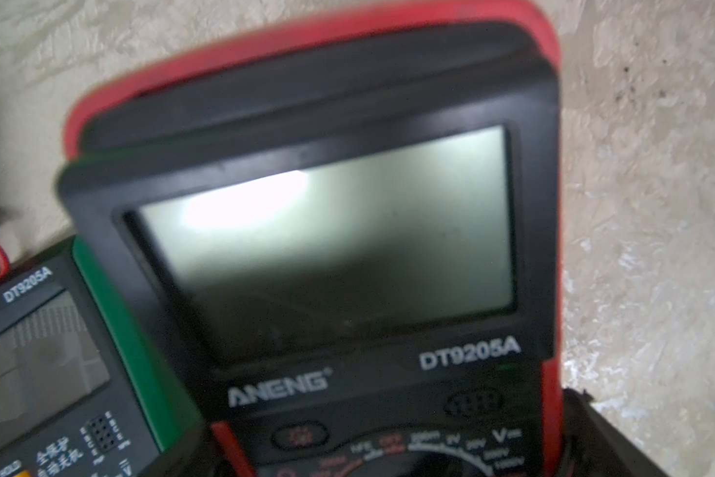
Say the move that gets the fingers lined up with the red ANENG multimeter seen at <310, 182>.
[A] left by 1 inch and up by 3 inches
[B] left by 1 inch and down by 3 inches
A
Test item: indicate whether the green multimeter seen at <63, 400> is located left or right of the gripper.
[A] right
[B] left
B
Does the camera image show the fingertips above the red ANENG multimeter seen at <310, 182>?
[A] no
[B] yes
A
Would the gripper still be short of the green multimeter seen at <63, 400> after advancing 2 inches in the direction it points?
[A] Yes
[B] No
B
